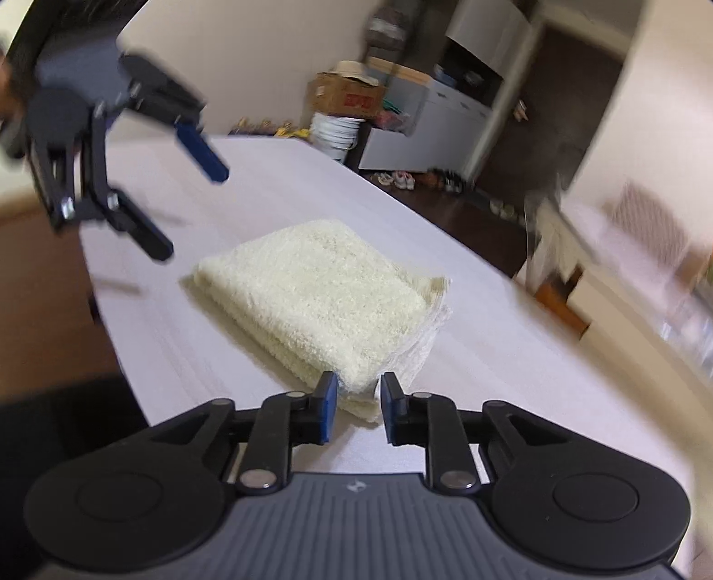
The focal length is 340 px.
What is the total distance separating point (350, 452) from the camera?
0.494 ft

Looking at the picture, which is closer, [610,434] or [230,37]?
[610,434]

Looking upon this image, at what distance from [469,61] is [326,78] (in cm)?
153.1

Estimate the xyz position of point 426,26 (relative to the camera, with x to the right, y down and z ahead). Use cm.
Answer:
(50.5, -195.0, 190.8)

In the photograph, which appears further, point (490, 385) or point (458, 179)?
point (458, 179)

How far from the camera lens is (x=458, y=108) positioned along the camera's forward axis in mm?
2475

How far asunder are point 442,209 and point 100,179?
2535 millimetres

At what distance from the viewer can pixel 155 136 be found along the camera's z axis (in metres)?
1.434

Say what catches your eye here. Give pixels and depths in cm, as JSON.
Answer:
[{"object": "white bucket", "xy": [336, 133], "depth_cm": 193.6}]

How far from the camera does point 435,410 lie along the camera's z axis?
8.7 cm

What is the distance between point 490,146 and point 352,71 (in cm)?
190.4

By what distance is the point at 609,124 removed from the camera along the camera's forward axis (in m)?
1.221

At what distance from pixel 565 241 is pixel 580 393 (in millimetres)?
226

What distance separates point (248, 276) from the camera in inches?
7.40

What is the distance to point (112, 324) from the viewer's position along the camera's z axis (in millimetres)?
156

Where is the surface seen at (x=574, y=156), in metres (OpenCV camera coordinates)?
(2.018, -1.267, 2.514)

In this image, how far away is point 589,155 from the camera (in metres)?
1.361
